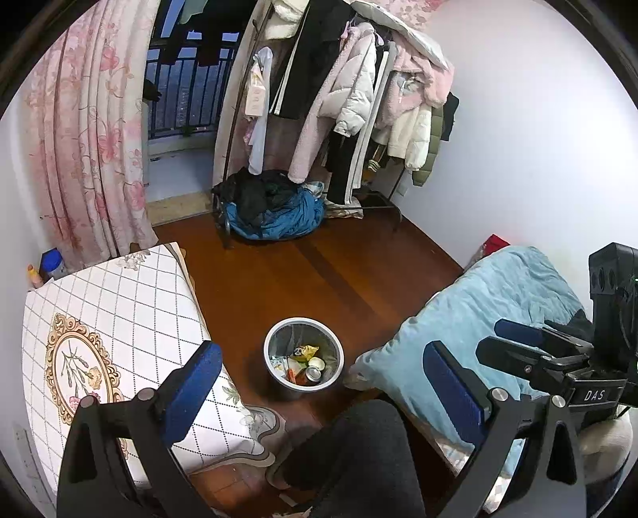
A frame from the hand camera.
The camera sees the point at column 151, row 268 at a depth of 0.542 m.
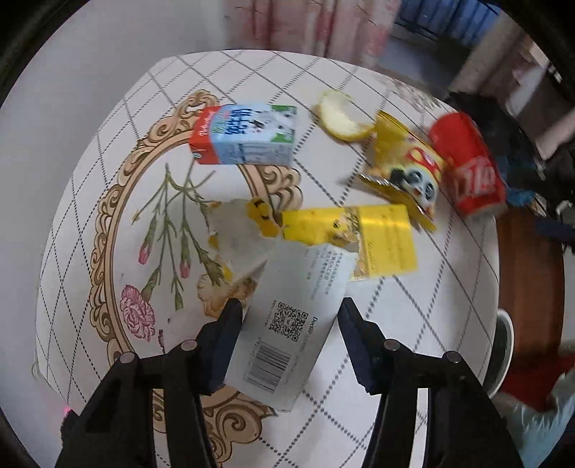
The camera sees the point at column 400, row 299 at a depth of 0.141 m.
